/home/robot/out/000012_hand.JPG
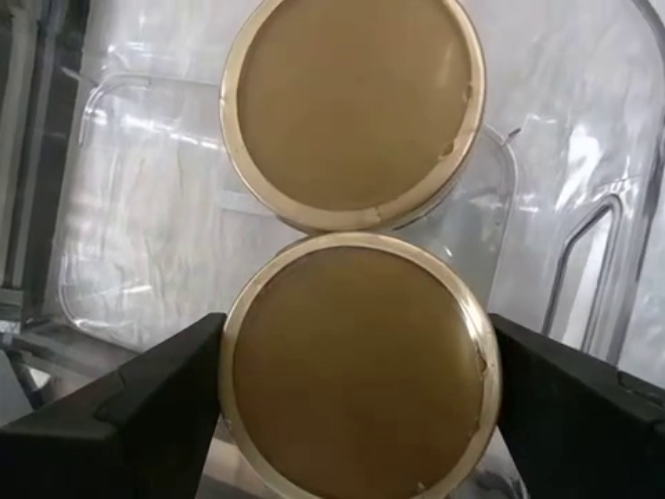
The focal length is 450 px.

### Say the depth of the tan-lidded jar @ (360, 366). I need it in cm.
8.8 cm.

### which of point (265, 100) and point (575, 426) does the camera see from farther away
Point (265, 100).

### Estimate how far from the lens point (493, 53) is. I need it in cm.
19.9 cm.

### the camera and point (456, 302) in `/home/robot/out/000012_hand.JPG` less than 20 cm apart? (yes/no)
Yes.

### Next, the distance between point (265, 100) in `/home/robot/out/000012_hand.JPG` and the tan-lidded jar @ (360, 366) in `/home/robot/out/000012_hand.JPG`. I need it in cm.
6.2 cm.

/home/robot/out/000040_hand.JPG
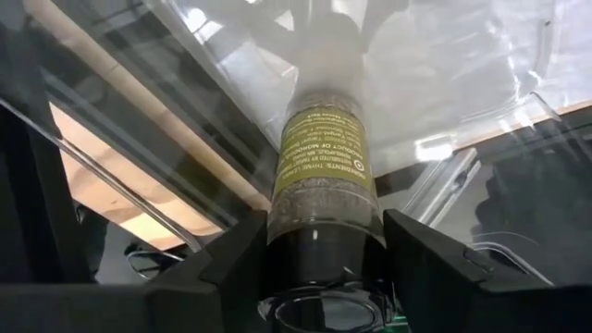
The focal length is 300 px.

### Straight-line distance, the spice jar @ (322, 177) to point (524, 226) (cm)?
20.6 cm.

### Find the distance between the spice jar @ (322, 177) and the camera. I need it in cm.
11.2 cm.

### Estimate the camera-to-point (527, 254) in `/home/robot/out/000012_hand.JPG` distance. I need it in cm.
20.1 cm.

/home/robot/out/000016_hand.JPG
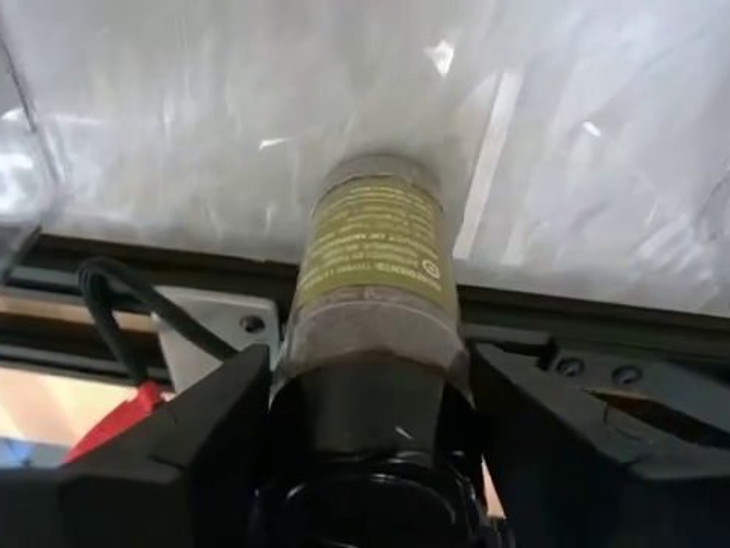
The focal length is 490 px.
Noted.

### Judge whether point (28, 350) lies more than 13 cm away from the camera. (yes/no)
Yes.

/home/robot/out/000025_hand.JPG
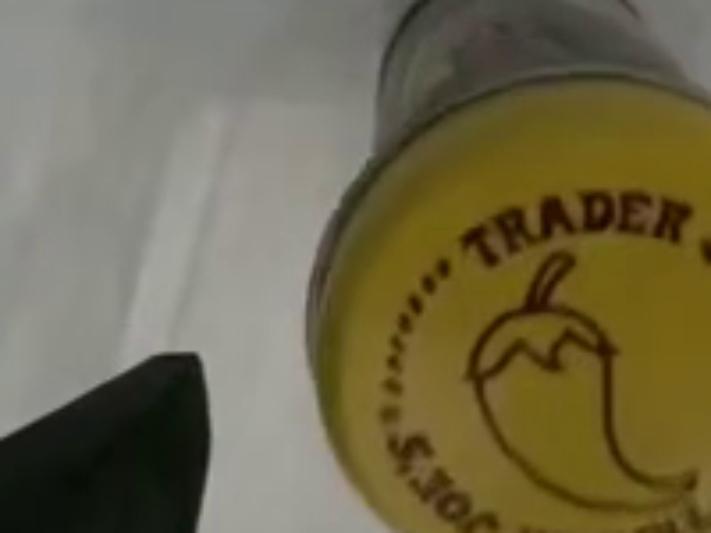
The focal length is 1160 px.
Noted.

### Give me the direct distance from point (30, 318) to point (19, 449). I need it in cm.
14.4 cm.

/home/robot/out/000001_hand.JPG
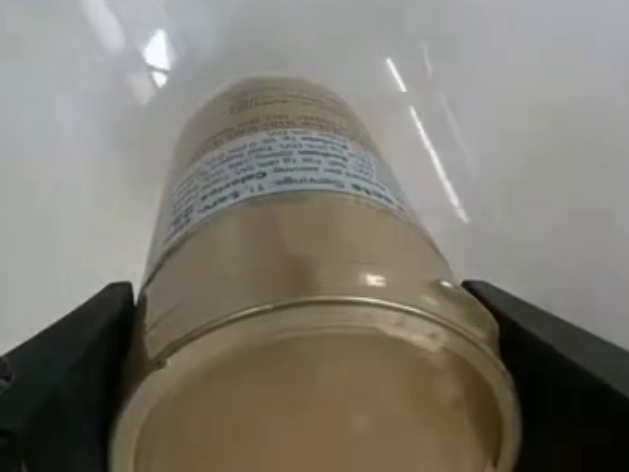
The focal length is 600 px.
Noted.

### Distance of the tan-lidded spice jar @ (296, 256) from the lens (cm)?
8.0 cm.

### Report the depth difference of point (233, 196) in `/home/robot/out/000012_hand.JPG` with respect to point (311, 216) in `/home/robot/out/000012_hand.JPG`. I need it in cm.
13.2 cm.

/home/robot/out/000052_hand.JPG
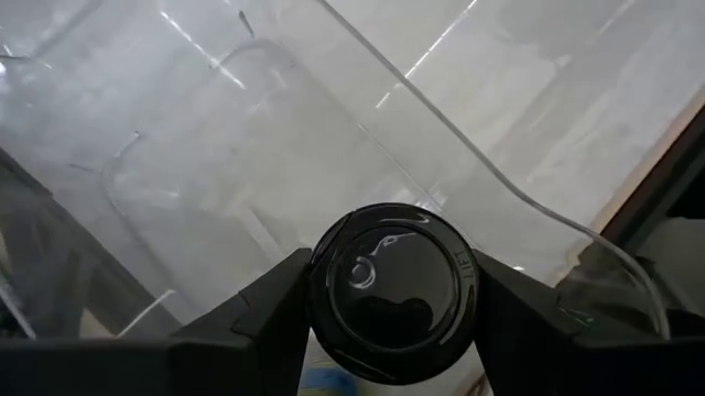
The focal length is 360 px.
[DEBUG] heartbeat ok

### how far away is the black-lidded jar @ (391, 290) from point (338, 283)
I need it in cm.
1.3 cm.

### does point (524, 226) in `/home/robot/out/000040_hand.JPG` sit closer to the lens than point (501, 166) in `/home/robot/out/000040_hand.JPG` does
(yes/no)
No.

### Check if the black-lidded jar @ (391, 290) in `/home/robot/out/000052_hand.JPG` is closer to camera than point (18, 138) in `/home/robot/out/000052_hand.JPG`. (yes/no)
Yes.

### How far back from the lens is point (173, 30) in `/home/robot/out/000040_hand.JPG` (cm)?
14.9 cm.

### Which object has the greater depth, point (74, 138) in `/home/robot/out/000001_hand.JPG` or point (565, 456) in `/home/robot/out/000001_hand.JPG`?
Point (74, 138) in `/home/robot/out/000001_hand.JPG`.

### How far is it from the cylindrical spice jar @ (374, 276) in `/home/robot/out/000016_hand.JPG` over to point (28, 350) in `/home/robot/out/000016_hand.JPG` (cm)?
20.9 cm.

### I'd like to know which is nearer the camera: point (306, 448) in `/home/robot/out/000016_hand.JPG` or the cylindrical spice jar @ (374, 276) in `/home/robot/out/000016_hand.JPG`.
Point (306, 448) in `/home/robot/out/000016_hand.JPG`.

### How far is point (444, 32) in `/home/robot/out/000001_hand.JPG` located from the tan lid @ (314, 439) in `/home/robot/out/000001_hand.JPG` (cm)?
20.3 cm.

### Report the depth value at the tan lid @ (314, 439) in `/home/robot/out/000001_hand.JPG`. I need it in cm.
8.3 cm.

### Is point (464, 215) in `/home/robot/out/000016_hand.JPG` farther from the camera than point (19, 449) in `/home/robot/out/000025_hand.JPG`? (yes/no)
Yes.

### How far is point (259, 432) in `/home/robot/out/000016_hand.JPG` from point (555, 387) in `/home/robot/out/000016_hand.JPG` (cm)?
5.3 cm.

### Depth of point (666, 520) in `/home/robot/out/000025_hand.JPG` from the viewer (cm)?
10.2 cm.

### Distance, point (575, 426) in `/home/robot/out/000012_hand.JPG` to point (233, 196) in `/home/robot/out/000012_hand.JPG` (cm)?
19.0 cm.

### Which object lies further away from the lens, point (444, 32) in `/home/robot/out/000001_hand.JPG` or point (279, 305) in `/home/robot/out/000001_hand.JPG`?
Point (444, 32) in `/home/robot/out/000001_hand.JPG`.

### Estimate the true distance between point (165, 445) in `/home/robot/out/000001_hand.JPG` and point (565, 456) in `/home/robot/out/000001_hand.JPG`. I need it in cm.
5.2 cm.

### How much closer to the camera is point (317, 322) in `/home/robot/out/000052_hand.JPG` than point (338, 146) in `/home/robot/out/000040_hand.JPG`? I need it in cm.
4.1 cm.

